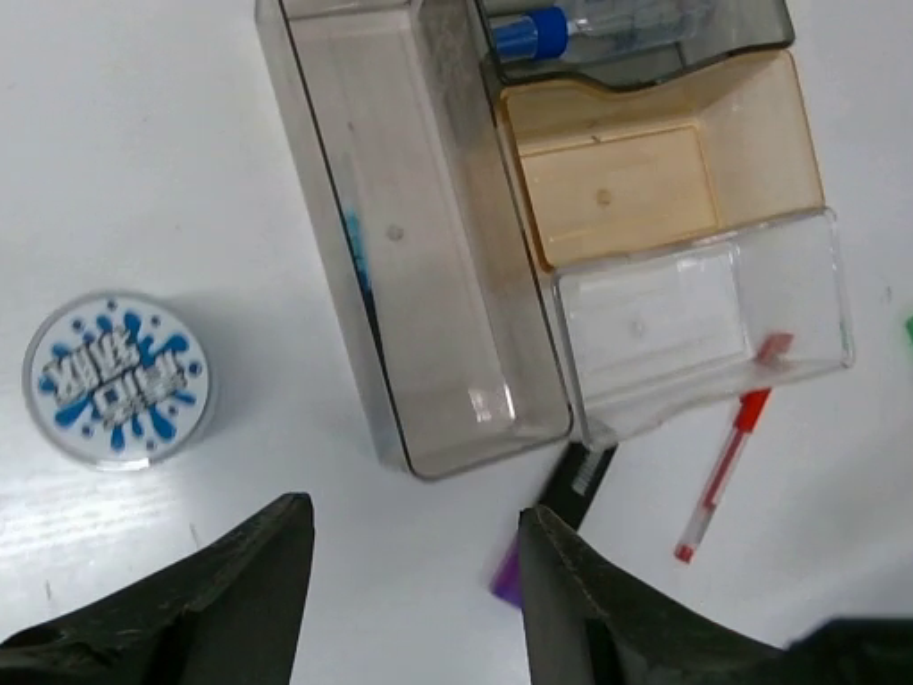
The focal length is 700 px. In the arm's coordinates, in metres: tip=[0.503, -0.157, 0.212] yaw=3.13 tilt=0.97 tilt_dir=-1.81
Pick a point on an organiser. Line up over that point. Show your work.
Organiser: at (422, 269)
Going straight down, the gripper lands at: (301, 489)
Offset right in the picture: about 0.057 m
Offset up in the picture: about 0.110 m
Picture right, in the arm's axes = (cos(yaw), sin(yaw)) = (cos(3.13), sin(3.13)) = (-1.000, 0.012)
Picture up, in the arm's axes = (-sin(yaw), cos(yaw)) = (-0.012, -1.000)
Move = offset right * picture right + offset up * picture up = 0.057 * (-1.000, 0.012) + 0.110 * (-0.012, -1.000) = (-0.058, -0.109) m
Target = tip + move = (0.503, -0.157) + (-0.058, -0.109) = (0.445, -0.266) m
Distance to move = sqrt((-0.058)^2 + (-0.109)^2) = 0.123 m
Lined up before moving (within 0.02 m)? 0.123 >= 0.02, so no
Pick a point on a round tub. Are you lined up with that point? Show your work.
Round tub: at (115, 378)
Going straight down, the gripper lands at: (301, 489)
Offset right in the picture: about -0.074 m
Offset up in the picture: about 0.041 m
Picture right, in the arm's axes = (cos(yaw), sin(yaw)) = (cos(3.13), sin(3.13)) = (-1.000, 0.012)
Picture up, in the arm's axes = (-sin(yaw), cos(yaw)) = (-0.012, -1.000)
Move = offset right * picture right + offset up * picture up = -0.074 * (-1.000, 0.012) + 0.041 * (-0.012, -1.000) = (0.074, -0.042) m
Target = tip + move = (0.503, -0.157) + (0.074, -0.042) = (0.577, -0.199) m
Distance to move = sqrt(0.074^2 + (-0.042)^2) = 0.085 m
Lined up (within 0.02 m)? 0.085 >= 0.02, so no
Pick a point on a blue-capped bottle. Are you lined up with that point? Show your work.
Blue-capped bottle: at (601, 29)
Going straight down, the gripper lands at: (301, 489)
Offset right in the picture: about 0.139 m
Offset up in the picture: about 0.233 m
Picture right, in the arm's axes = (cos(yaw), sin(yaw)) = (cos(3.13), sin(3.13)) = (-1.000, 0.012)
Picture up, in the arm's axes = (-sin(yaw), cos(yaw)) = (-0.012, -1.000)
Move = offset right * picture right + offset up * picture up = 0.139 * (-1.000, 0.012) + 0.233 * (-0.012, -1.000) = (-0.142, -0.231) m
Target = tip + move = (0.503, -0.157) + (-0.142, -0.231) = (0.361, -0.388) m
Distance to move = sqrt((-0.142)^2 + (-0.231)^2) = 0.271 m
Lined up (within 0.02 m)? 0.271 >= 0.02, so no
